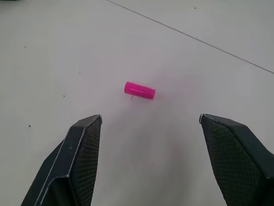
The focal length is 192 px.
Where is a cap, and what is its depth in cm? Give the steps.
Location: (139, 90)
Edge pixels: (124, 86), (154, 95)
Apparent size = √((154 - 124)² + (95 - 86)²) = 31 px
Real size ≈ 2.8 cm
Depth = focal length × real size / apparent size = 192 × 2.8 / 31 = 17.3 cm
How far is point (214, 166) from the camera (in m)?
0.09
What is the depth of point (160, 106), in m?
0.17
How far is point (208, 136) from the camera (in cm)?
9.3
